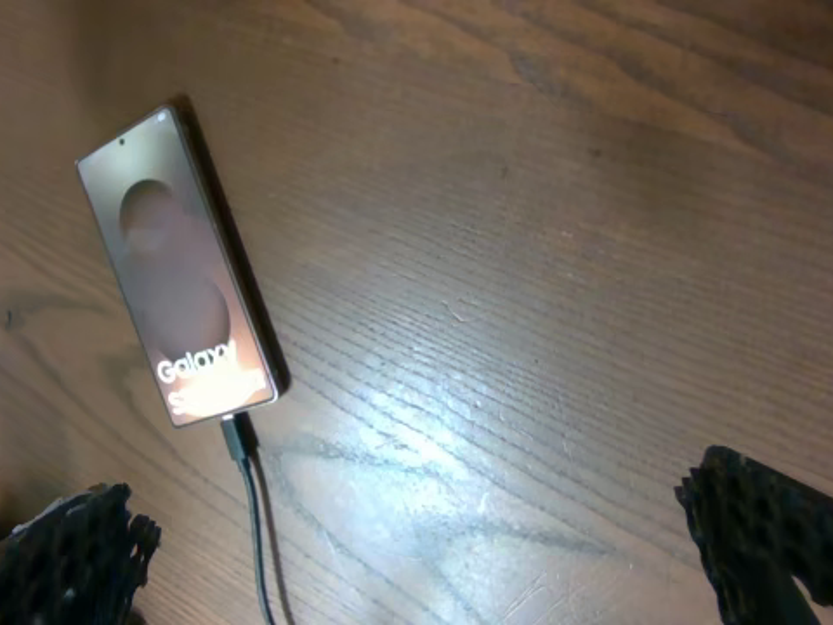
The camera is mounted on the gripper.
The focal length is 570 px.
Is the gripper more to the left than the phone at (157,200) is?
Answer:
No
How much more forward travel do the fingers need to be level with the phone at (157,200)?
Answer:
Still 0.222 meters.
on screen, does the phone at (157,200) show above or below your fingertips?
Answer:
In the picture, the phone at (157,200) is above the fingertips.
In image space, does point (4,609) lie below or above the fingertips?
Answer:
In the photo, point (4,609) is below the fingertips.
